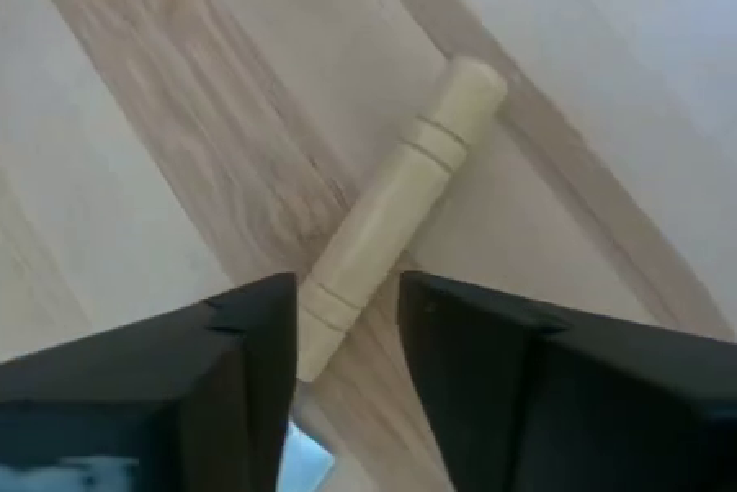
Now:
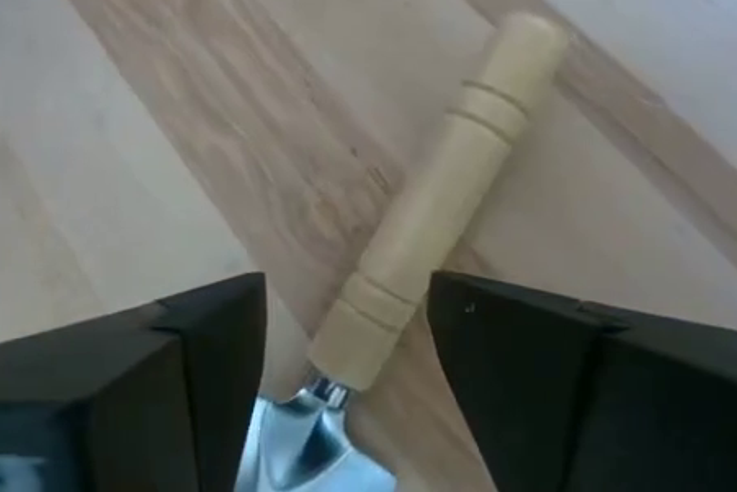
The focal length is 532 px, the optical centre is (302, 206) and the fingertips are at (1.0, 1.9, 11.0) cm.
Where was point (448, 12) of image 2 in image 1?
[408, 41]
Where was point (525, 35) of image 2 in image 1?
[473, 79]
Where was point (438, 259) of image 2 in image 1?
[383, 270]
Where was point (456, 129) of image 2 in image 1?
[407, 159]
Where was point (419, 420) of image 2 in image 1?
[356, 407]
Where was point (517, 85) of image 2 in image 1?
[462, 125]
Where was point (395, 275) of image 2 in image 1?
[344, 281]
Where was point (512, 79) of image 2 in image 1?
[458, 118]
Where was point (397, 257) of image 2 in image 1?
[348, 265]
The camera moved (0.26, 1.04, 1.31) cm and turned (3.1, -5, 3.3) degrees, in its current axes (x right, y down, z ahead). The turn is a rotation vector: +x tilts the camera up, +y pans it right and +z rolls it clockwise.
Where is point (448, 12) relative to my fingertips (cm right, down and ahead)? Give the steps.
Match in image 1: (408, 41)
Lens distortion: small
Corrected for the turn = (408, 41) rotated by (-3.1, 5, -3.3) degrees = (446, 62)
Parallax in y = 62 − 12 = 50 px
Pixels from centre = 62 − 206 = -144 px
Depth = (focal length × move down − pixels from centre × move ahead) / parallax = (532 × 1.04 − (-144) × 1.31) / 50 = (553.28 − (-188.64)) / 50 = 741.92 / 50 = 14.8 cm
Right of the camera = (x − centre x) × depth / focal length = (448 − 302) × 14.8 / 532 = 4.1 cm
Down from the camera = (y − centre y) × depth / focal length = (12 − 206) × 14.8 / 532 = -5.4 cm
Offset = (right, down, depth) − fingertips = (4.1, -5.4, 14.8) − (1.0, 1.9, 11.0) = (3.1, -7.3, 3.8) cm
If I closed now, would that point be between the fingertips? no
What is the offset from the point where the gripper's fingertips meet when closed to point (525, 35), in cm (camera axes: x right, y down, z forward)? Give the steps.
Match in image 1: (473, 79)
Lens distortion: small
Corrected for the turn = (473, 79) rotated by (-3.1, 5, -3.3) degrees = (516, 94)
Parallax in y = 94 − 35 = 59 px
Pixels from centre = 94 − 206 = -112 px
Depth = (focal length × move down − pixels from centre × move ahead) / parallax = (532 × 1.04 − (-112) × 1.31) / 59 = (553.28 − (-146.72)) / 59 = 700 / 59 = 11.9 cm
Right of the camera = (x − centre x) × depth / focal length = (525 − 302) × 11.9 / 532 = 5.0 cm
Down from the camera = (y − centre y) × depth / focal length = (35 − 206) × 11.9 / 532 = -3.8 cm
Offset = (right, down, depth) − fingertips = (5.0, -3.8, 11.9) − (1.0, 1.9, 11.0) = (4.0, -5.7, 0.9) cm
If I closed now, would that point be between the fingertips? no
